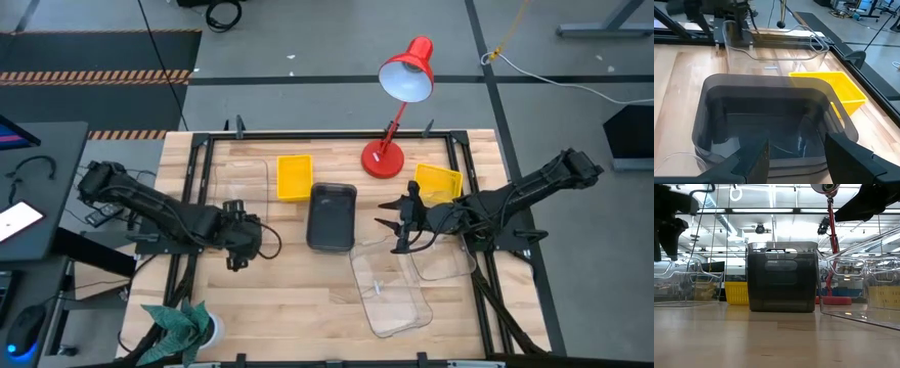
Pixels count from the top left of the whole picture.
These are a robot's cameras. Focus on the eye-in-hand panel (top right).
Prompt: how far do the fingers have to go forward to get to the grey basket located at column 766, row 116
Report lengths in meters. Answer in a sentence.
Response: The approach-axis offset between the TCP and the grey basket located at column 766, row 116 is 0.227 m.

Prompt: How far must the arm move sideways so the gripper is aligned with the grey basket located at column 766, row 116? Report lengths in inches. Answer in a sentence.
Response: With respect to the gripper tips, the lateral displacement of the grey basket located at column 766, row 116 is 1.6 in left.

